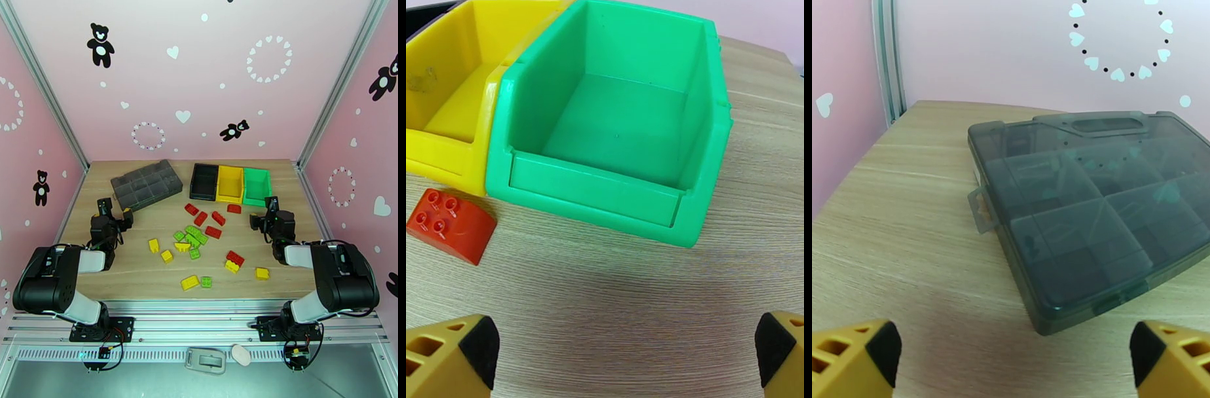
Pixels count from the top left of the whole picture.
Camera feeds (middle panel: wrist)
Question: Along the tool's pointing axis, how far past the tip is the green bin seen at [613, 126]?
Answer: 7.0 inches

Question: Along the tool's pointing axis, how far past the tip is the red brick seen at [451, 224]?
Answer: 2.9 inches

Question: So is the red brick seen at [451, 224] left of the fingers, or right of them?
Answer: left

